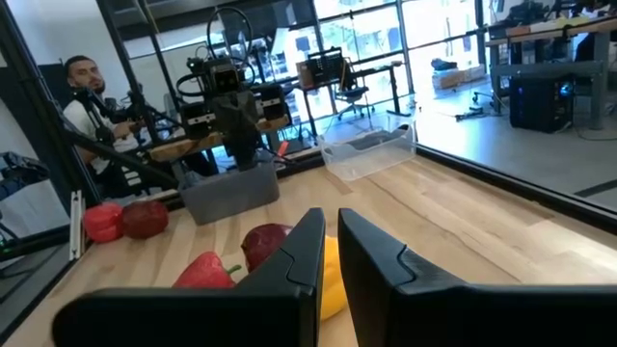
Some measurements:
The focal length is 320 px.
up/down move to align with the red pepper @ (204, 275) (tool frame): Down by 17 cm.
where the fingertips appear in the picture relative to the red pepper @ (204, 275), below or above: Above.
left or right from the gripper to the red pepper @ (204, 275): Left.
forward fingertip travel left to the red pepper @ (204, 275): 19 cm.
